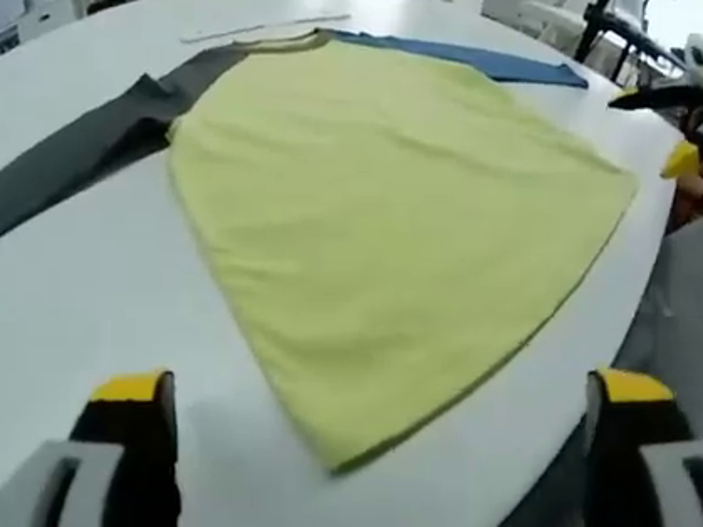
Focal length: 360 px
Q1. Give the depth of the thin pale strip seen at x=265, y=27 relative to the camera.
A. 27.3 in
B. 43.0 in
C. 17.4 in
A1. C

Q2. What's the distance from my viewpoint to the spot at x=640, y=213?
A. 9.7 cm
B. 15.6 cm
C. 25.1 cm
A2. C

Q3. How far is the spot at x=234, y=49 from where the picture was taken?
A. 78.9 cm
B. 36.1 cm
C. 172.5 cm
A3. B

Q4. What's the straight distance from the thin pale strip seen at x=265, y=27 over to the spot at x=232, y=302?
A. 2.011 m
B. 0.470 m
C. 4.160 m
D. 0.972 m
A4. B

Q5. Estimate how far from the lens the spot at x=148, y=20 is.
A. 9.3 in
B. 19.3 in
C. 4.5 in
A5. B

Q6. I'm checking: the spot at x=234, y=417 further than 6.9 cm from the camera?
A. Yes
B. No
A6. A

